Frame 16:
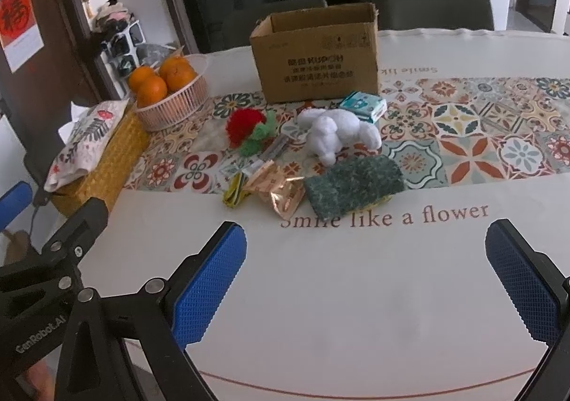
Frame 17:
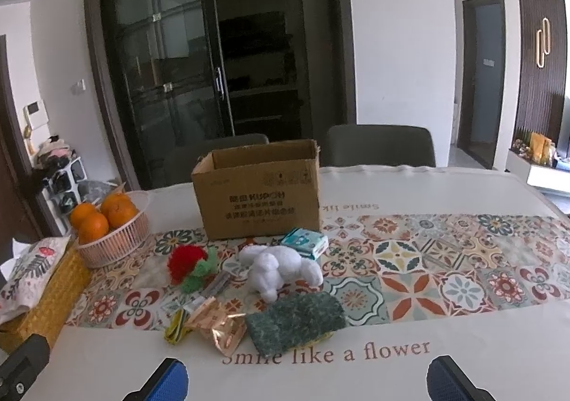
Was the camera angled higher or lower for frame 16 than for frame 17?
lower
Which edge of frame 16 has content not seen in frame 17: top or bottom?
bottom
